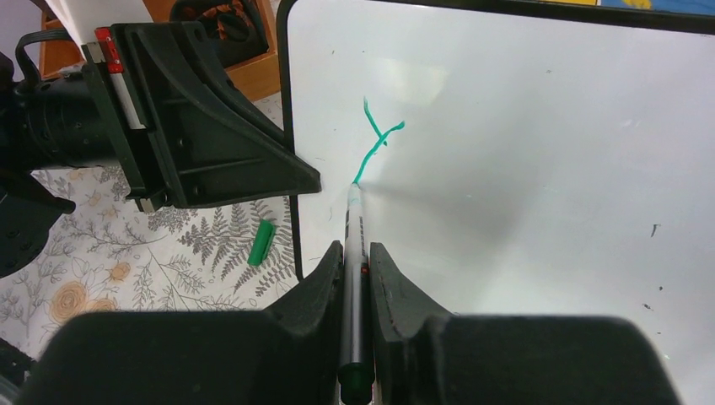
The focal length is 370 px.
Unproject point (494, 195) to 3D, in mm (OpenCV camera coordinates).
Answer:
(69, -6, 189)

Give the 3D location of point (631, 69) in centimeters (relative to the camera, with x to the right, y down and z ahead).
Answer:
(10.7, -5.4, 14.2)

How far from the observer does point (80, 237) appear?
1.214 ft

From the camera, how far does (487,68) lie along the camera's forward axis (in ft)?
0.518

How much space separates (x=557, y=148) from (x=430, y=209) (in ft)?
0.230

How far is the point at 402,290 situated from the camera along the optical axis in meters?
0.094

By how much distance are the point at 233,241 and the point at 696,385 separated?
13.81 inches

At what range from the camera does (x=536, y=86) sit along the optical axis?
0.510 ft

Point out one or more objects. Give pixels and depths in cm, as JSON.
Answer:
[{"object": "board", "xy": [506, 169], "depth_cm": 17.9}, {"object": "green marker", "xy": [355, 228], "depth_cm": 16.3}]

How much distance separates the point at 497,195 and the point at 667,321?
0.395ft

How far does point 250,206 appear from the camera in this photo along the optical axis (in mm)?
348

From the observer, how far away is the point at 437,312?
0.264 feet

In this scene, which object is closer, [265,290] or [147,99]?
[147,99]

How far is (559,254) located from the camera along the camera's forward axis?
0.640 ft

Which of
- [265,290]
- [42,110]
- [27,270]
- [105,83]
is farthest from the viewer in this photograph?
[27,270]

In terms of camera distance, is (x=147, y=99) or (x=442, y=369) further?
(x=147, y=99)

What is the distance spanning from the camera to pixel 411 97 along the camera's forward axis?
0.572 feet

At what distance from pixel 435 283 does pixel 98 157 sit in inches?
8.53
